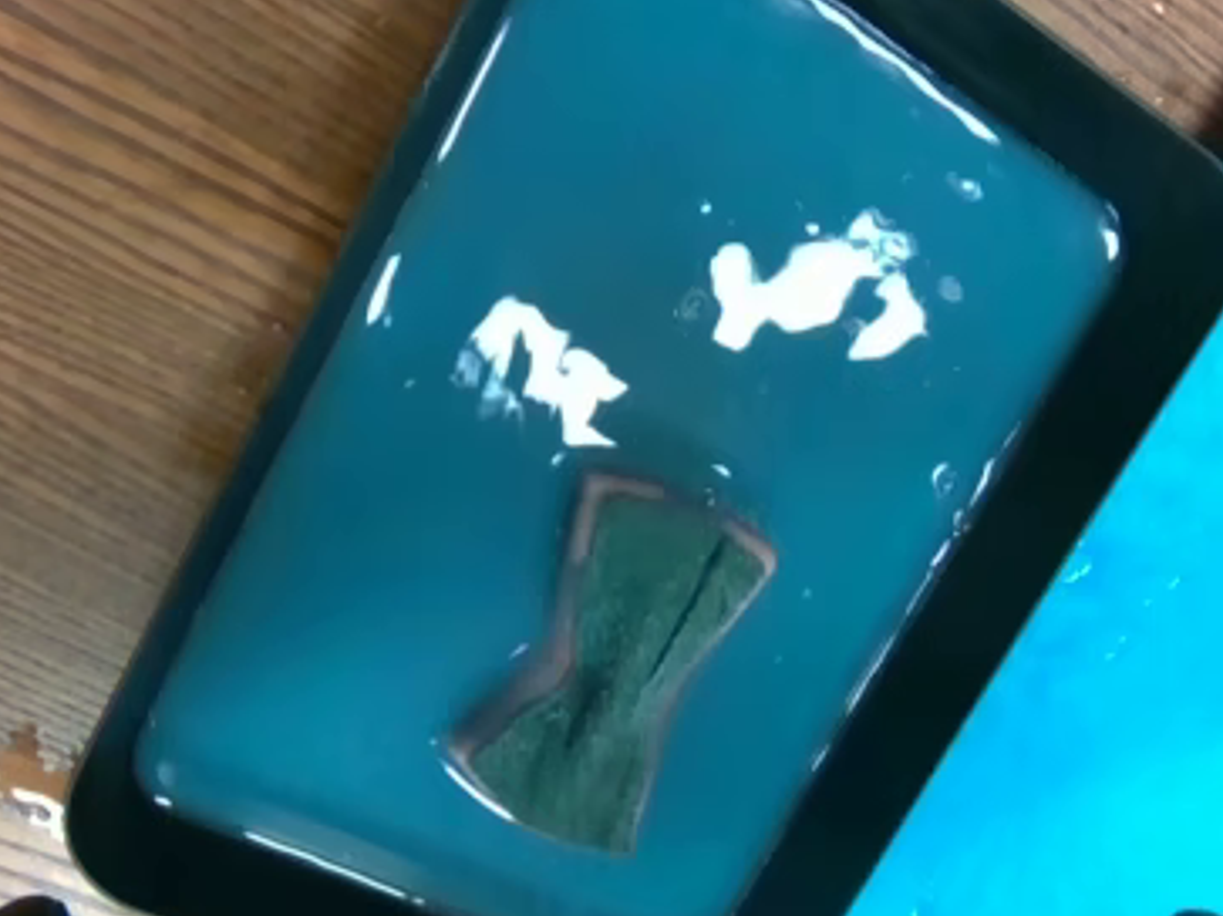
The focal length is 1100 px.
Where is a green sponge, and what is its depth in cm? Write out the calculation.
Location: (665, 567)
Edge pixels: (528, 823), (686, 507)
Size in pixels = √((686 − 528)² + (823 − 507)²) = 353 px
Real size ≈ 8.9 cm
Distance from the camera = focal length × real size ÷ size in pixels = 1100 × 8.9 ÷ 353 = 27.7 cm
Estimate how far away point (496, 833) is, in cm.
29.9
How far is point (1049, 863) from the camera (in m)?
0.339
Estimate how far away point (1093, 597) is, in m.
0.317
